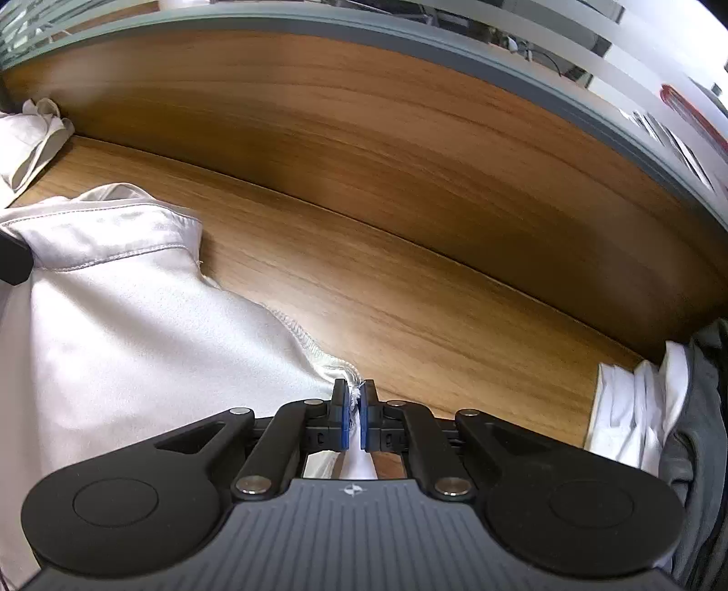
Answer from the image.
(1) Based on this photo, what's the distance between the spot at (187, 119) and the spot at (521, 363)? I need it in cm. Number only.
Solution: 31.6
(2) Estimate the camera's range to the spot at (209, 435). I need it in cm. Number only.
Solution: 7.6
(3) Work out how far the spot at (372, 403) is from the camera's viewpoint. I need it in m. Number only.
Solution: 0.106
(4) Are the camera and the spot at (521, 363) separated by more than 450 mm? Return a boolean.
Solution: False
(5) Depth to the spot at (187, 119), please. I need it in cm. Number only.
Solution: 22.3
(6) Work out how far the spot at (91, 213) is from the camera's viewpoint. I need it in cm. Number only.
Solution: 17.3
